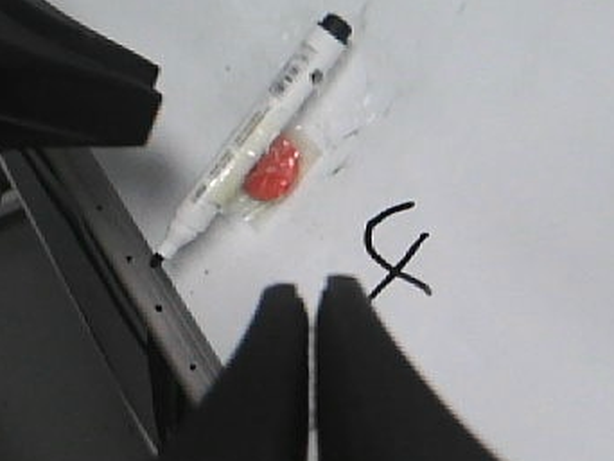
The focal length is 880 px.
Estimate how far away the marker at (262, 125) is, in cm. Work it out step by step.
Actual size ≈ 13.8 cm
Edge pixels: (158, 262), (343, 20)
Apparent size = √((343 − 158)² + (262 − 20)²) = 305 px
Distance from the camera = focal length × actual size / apparent size = 880 × 13.8 / 305 = 39.8 cm
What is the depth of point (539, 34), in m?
0.33
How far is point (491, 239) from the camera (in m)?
0.32
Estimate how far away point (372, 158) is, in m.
0.35
